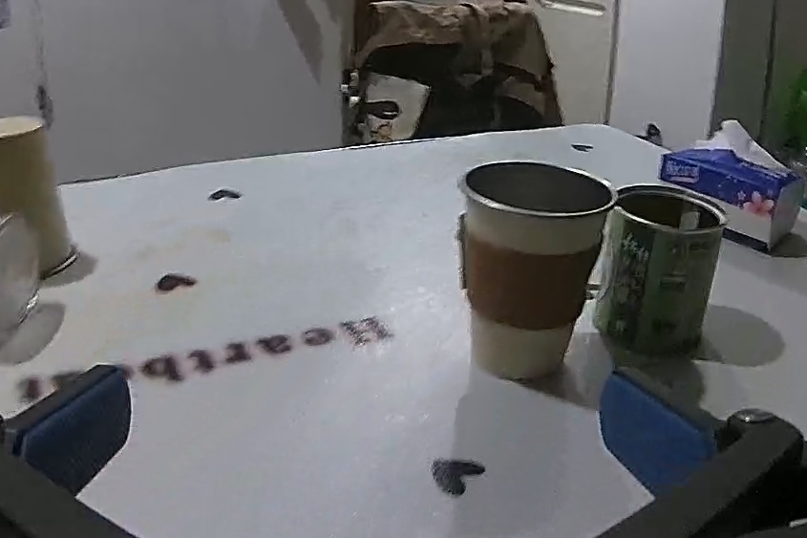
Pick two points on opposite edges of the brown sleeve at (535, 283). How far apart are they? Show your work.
Real size: about 6.5 cm
Edges: (463, 276), (586, 288)
Apparent size = sqrt((586 - 463)^2 + (288 - 276)^2) = 124 px
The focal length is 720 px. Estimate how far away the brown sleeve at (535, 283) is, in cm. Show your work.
Depth = focal length * real size / apparent size = 720 * 6.5 / 124 = 37.7 cm
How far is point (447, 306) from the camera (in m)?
0.452
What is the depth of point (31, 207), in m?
0.457
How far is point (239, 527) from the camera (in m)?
0.269
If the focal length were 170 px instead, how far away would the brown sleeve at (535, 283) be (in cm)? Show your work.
Depth = focal length * real size / apparent size = 170 * 6.5 / 124 = 8.9 cm
